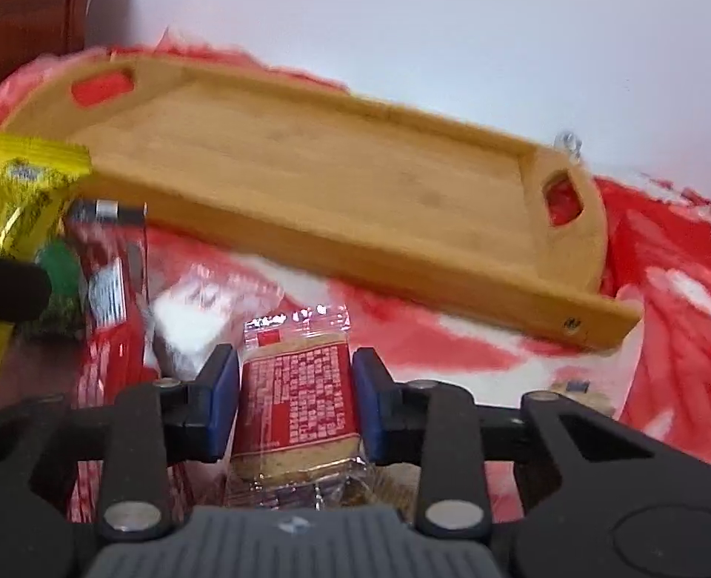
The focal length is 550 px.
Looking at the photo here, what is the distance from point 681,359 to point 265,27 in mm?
616

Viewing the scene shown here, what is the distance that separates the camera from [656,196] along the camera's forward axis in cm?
53.8

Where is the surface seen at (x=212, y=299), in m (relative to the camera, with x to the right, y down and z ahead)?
(-0.054, 0.004, 0.206)

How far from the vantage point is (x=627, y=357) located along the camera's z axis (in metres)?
0.224

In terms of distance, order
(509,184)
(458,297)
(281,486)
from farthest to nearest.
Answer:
(509,184)
(458,297)
(281,486)

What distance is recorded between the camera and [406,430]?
102 mm

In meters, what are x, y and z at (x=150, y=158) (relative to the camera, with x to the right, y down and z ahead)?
(-0.123, -0.078, 0.311)

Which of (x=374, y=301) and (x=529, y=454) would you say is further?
(x=374, y=301)

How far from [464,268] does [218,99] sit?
28.9 centimetres

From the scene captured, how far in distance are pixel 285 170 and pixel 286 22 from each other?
40.9cm

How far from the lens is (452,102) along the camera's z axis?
0.652 metres

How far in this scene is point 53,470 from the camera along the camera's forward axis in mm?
69

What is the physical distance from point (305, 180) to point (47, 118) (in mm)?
174

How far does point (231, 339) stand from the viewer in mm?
194

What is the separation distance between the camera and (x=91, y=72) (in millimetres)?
350

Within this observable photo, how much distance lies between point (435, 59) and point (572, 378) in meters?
0.510

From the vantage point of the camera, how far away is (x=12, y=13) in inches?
18.39

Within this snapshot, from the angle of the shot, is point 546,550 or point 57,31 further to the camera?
point 57,31

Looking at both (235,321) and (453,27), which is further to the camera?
(453,27)

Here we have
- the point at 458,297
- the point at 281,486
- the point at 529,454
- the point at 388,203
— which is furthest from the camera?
the point at 388,203

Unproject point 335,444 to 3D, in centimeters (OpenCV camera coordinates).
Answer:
(-0.4, 3.6, 12.5)

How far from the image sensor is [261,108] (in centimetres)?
42.6

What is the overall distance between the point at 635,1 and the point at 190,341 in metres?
0.632
